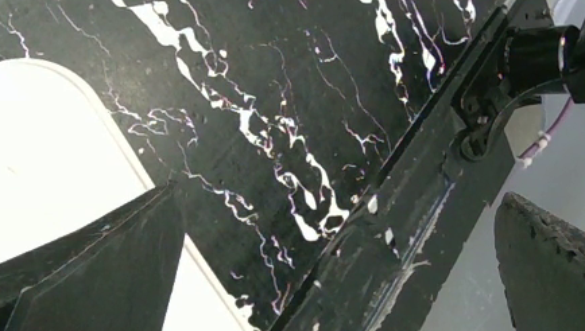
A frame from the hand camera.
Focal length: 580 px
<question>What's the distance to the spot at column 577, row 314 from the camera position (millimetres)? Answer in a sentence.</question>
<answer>The z-distance from the camera to the spot at column 577, row 314 is 95 mm.</answer>
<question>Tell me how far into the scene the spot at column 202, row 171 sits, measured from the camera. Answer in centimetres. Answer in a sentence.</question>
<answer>From the lens, the spot at column 202, row 171 is about 32.3 cm away.</answer>
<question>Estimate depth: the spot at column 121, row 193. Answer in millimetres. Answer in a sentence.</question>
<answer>The spot at column 121, row 193 sits 285 mm from the camera.</answer>
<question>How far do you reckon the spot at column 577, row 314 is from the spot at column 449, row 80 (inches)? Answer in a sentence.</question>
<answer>As the crow flies, the spot at column 577, row 314 to the spot at column 449, row 80 is 15.9 in.</answer>
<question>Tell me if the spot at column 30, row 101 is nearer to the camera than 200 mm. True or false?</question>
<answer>False</answer>
